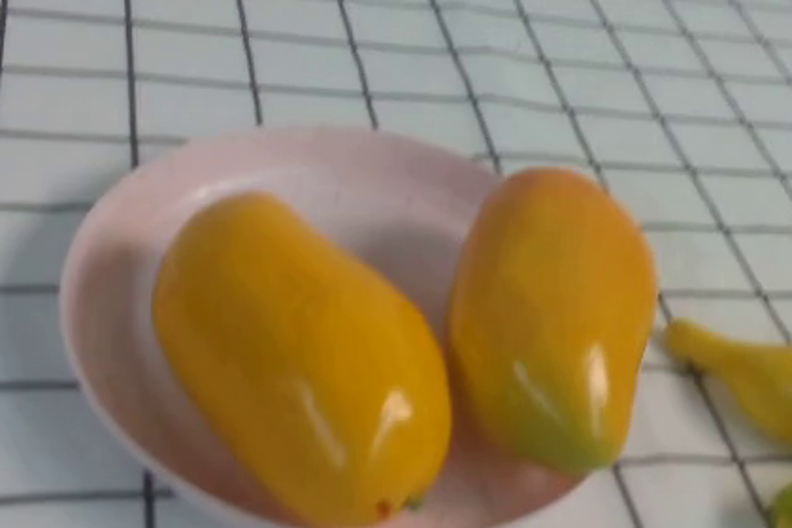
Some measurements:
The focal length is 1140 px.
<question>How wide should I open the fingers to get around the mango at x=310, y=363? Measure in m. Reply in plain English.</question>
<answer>To fit around the mango at x=310, y=363, the fingers should spread 0.062m.</answer>
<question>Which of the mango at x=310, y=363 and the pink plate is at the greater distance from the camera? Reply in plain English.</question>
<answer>Of the mango at x=310, y=363 and the pink plate, the camera is farther from the pink plate.</answer>
